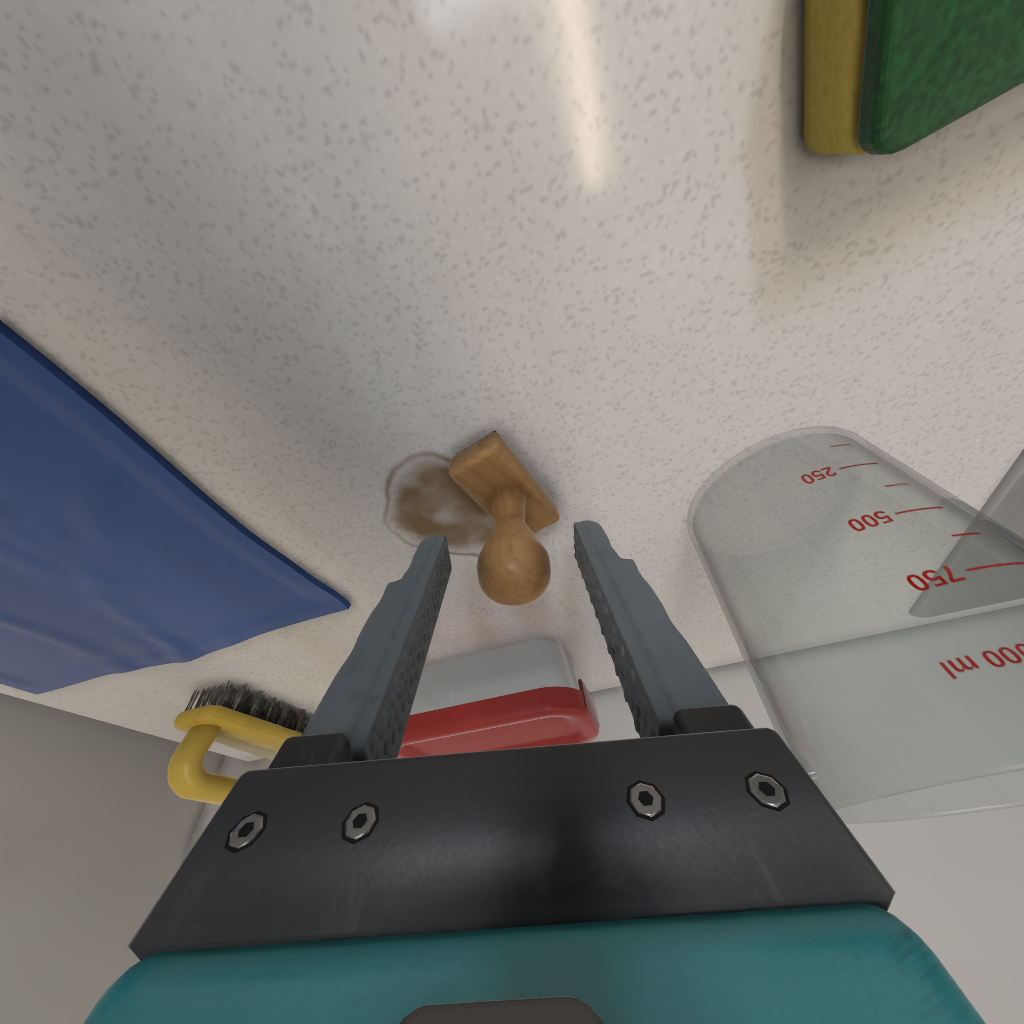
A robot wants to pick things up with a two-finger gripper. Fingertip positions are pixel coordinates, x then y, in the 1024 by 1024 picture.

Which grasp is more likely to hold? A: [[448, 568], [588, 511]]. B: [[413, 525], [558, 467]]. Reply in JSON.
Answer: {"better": "A", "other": "slips"}

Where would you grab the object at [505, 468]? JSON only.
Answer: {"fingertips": [[469, 563], [563, 516]]}

